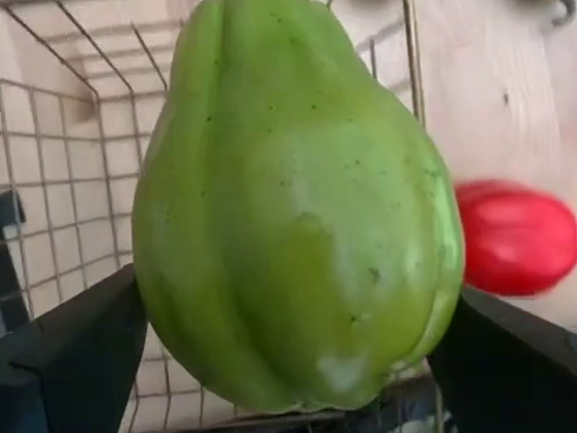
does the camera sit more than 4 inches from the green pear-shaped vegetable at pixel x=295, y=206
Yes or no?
no
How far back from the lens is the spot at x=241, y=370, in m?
Maybe 0.086 metres.
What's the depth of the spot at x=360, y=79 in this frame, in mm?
It's roughly 94 millimetres from the lens.
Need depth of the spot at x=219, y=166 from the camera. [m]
It's about 0.083 metres away.
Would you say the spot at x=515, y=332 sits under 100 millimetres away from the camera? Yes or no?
yes
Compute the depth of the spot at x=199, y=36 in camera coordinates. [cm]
It's 10.0 centimetres away.
